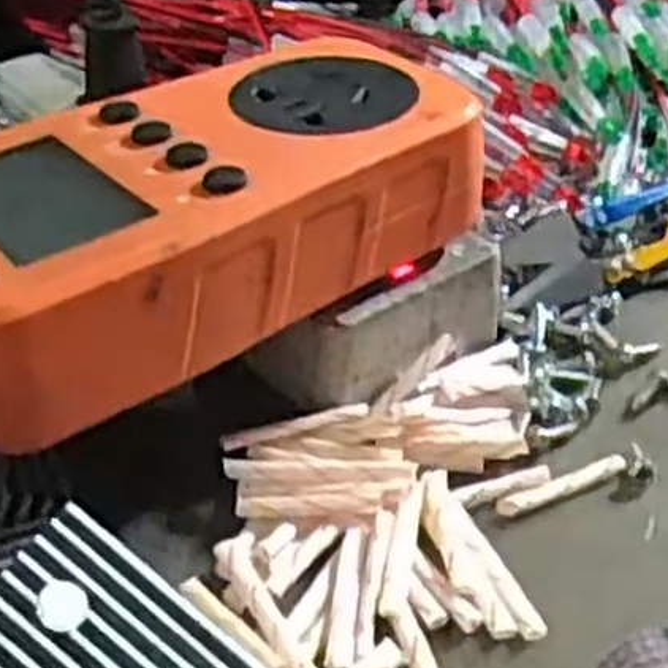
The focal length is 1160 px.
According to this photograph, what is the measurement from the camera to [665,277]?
1.041ft

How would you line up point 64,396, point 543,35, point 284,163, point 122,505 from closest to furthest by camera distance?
point 64,396, point 284,163, point 122,505, point 543,35

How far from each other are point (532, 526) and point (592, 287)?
0.084 meters

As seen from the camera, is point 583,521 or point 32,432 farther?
point 583,521

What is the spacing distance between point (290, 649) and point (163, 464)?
0.067 meters

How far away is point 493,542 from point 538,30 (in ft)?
0.583

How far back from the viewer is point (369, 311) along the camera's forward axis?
250 mm

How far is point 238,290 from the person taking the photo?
223mm

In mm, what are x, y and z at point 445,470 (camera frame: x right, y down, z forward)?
(24, 29, 248)

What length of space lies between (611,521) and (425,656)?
5.5cm

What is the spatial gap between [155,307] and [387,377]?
71 millimetres

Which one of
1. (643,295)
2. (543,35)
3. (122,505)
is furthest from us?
(543,35)

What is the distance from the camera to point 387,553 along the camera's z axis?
228mm

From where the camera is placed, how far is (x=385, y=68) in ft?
0.869

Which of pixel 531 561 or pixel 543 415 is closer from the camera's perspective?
pixel 531 561

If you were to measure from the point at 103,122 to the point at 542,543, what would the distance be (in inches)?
4.97

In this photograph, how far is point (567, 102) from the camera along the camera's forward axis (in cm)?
33.8

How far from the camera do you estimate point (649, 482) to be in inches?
9.81

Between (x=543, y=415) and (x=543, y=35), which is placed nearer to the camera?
(x=543, y=415)

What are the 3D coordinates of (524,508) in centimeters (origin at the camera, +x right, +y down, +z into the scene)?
(4.0, 3.6, 24.3)

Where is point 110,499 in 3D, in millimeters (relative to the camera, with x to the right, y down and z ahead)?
(-49, 36, 260)

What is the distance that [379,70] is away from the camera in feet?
0.868

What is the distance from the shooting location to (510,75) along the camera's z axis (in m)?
0.333
